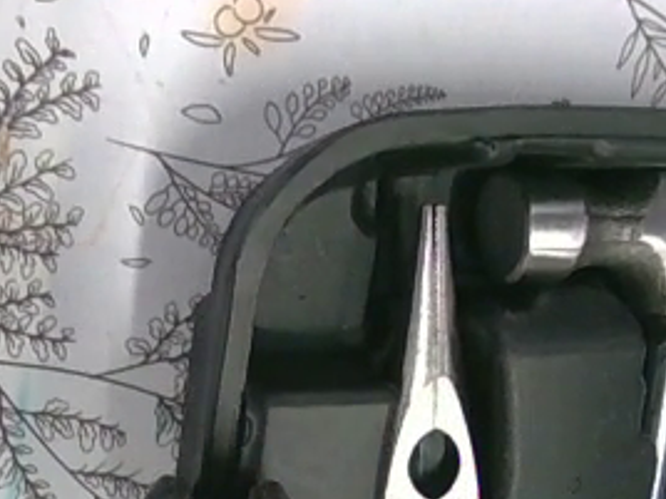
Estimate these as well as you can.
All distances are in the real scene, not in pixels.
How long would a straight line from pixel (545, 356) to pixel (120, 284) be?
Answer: 72 mm
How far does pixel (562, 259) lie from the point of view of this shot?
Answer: 167 mm
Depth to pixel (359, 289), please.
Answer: 168 mm
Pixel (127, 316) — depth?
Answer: 164 mm
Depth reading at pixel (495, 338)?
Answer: 164 mm
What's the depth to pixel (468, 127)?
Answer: 156 mm
